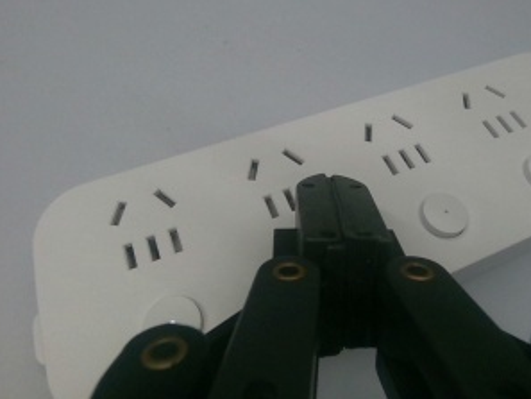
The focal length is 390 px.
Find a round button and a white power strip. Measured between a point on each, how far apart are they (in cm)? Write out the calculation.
Round button: pixel (442, 208), depth ≈ 11.8 cm
White power strip: pixel (492, 152), depth ≈ 13.2 cm
Gap in the image plane ≈ 2.9 cm
Depth gap = 13.2 − 11.8 = 1.4 cm
Distance = √(gap in the image plane² + depth gap²) = √(2.9² + 1.4²) = 3.2 cm
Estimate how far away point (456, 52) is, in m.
0.202
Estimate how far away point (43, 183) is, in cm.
15.1
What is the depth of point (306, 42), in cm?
19.9
